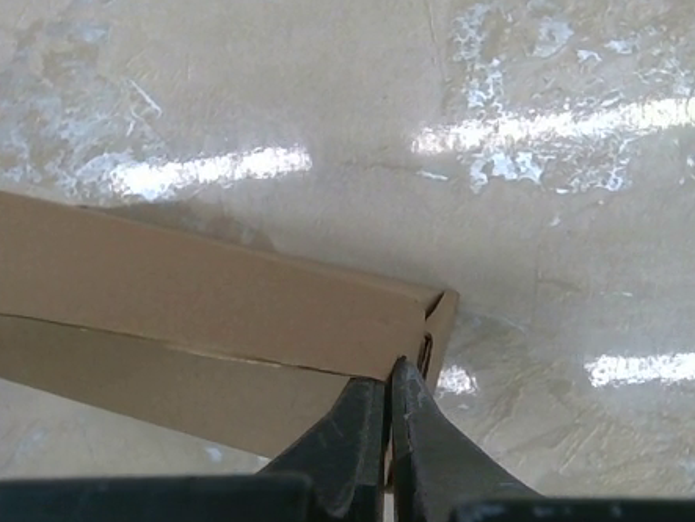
the camera and the point at <360, 25> more than 5 inches apart? Yes.
Tell me if the point at <105, 107> is farther away than the point at <334, 334>. Yes.
What's the camera's distance to the point at <403, 458>? Reply in plain English. 3.4 inches from the camera.
Depth to the point at <615, 171>, please. Reply in plain English. 9.6 inches, roughly.
Give me the direct distance from the point at <360, 25> to the point at <615, 171>. Reply in plain English. Just about 4.8 inches.
distance from camera to the point at <598, 453>? Reply in plain English. About 10.0 inches.
Guess how far the point at <692, 226> is from the lens. Reply in plain English. About 9.4 inches from the camera.
